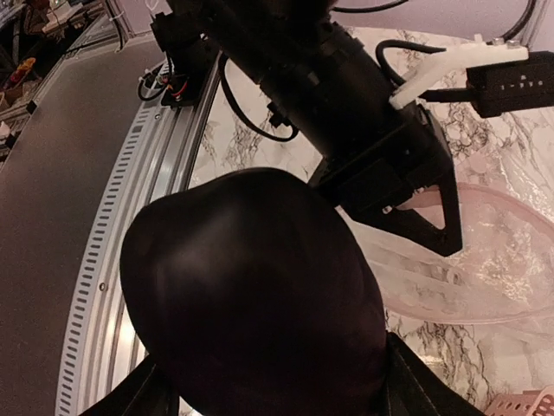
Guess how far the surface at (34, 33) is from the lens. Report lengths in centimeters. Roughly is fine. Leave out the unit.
212
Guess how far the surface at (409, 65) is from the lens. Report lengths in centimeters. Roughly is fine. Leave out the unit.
44
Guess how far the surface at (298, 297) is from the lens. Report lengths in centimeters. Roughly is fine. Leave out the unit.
7
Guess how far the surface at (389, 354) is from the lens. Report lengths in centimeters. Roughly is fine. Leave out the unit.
8
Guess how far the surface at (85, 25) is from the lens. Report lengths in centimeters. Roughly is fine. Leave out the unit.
87
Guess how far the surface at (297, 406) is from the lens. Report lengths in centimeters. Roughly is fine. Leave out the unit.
7
